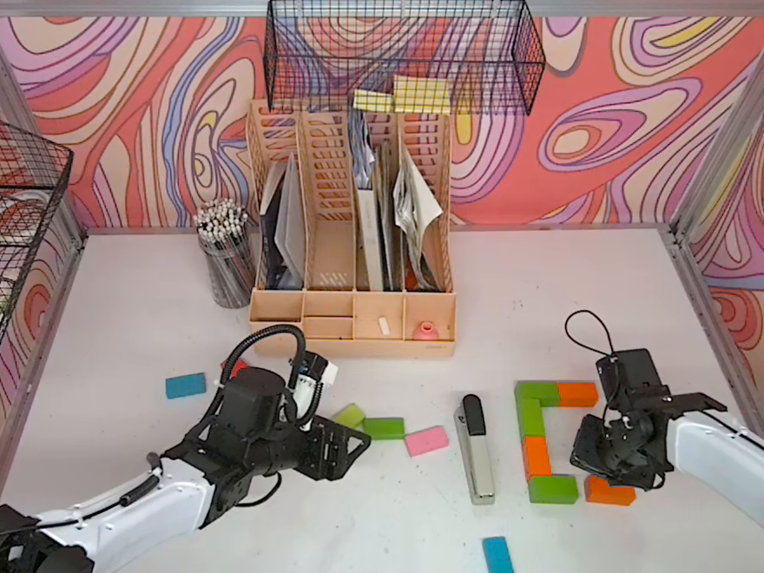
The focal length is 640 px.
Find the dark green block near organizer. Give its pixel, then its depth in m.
(542, 489), 0.902 m
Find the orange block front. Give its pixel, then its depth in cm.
(537, 463), 90.7 cm
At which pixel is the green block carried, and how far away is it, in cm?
(534, 416), 96.5 cm
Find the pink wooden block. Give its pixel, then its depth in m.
(421, 442), 0.942 m
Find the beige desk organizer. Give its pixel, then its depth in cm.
(358, 202), 87.2 cm
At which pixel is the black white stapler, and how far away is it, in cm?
(478, 454), 90.3 cm
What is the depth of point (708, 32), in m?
0.98
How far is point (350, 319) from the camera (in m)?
1.02
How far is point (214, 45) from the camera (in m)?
0.99
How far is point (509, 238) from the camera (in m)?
1.19
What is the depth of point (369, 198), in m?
0.87
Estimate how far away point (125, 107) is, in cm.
106.0
